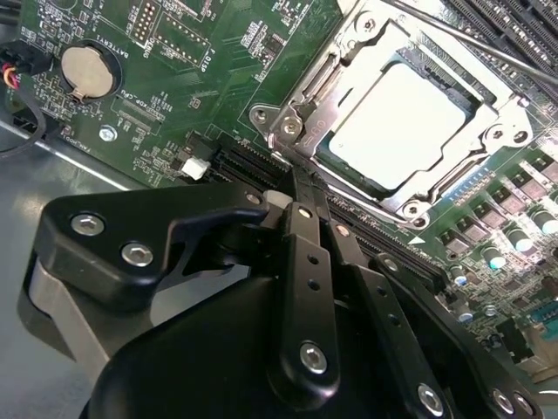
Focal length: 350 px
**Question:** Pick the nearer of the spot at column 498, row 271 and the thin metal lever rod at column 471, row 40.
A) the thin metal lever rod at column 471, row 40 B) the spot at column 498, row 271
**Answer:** A)

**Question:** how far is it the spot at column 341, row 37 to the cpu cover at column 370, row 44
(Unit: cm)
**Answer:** 1.0 centimetres.

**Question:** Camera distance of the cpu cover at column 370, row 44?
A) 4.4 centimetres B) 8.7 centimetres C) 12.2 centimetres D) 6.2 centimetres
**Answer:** C)

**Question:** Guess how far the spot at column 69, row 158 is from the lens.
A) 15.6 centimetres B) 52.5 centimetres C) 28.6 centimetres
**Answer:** A)

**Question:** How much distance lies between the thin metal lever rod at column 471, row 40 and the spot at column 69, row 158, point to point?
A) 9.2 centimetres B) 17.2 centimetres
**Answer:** B)

